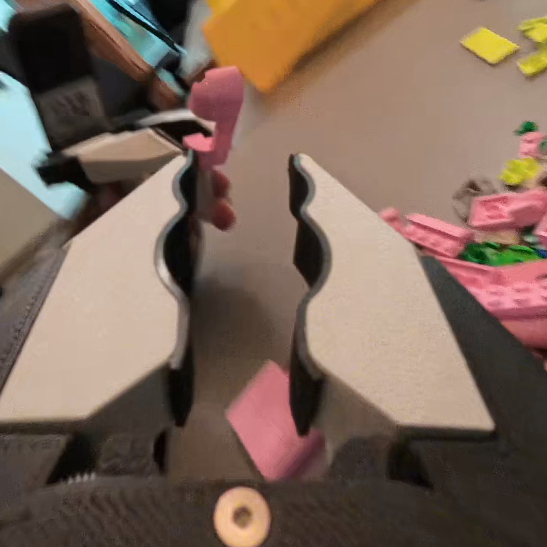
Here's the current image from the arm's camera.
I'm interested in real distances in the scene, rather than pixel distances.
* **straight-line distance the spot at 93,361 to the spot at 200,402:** 19.6 cm
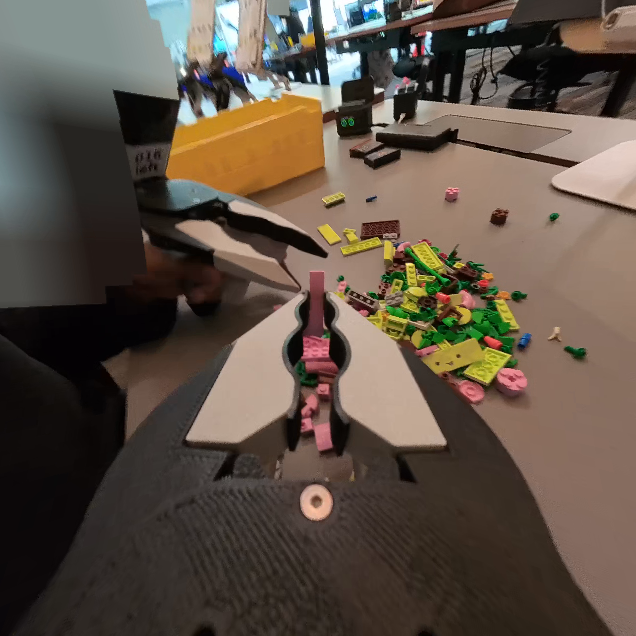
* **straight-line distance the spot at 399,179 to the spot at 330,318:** 39.6 cm
